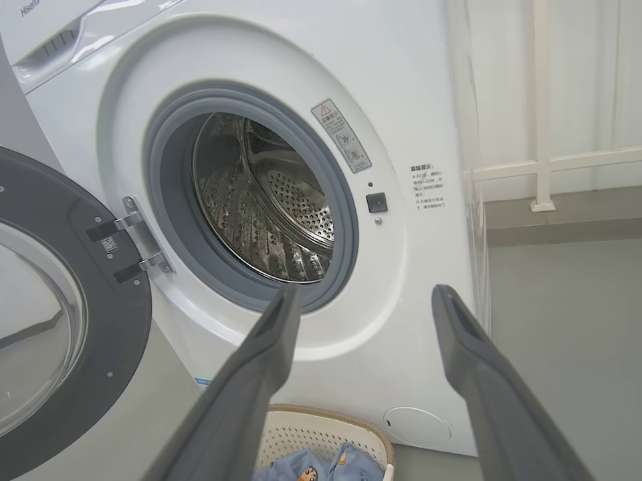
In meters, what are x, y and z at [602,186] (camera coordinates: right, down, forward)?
(1.035, -0.204, 1.108)

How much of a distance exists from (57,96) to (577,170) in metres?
1.438

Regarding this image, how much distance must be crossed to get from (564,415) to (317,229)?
65.2 centimetres

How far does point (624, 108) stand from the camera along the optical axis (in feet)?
3.063

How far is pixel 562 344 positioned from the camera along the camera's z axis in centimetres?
64.7

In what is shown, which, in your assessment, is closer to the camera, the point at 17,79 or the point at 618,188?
the point at 17,79

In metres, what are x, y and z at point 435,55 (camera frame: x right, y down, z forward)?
(0.096, -0.156, 0.280)

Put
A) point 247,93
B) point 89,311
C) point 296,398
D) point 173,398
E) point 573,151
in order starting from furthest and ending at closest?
1. point 573,151
2. point 173,398
3. point 296,398
4. point 89,311
5. point 247,93

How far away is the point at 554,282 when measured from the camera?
0.840 m

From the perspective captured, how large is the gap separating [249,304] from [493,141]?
3.423 feet

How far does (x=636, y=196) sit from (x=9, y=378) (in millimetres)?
1614

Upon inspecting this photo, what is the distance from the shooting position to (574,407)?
0.513 meters

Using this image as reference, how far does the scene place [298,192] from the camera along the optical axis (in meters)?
0.841

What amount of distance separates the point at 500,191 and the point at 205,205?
3.493 feet

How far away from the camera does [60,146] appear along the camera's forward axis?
544 mm

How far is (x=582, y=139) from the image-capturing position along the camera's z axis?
102.0cm

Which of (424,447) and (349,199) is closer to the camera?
(349,199)

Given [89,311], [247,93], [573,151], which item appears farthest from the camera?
[573,151]

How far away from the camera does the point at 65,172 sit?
0.566 metres

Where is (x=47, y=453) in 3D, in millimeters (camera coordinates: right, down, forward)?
(-404, 314, 485)

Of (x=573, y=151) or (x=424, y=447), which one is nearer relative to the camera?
(x=424, y=447)

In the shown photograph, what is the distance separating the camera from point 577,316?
70.2cm

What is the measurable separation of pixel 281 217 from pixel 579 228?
36.45 inches
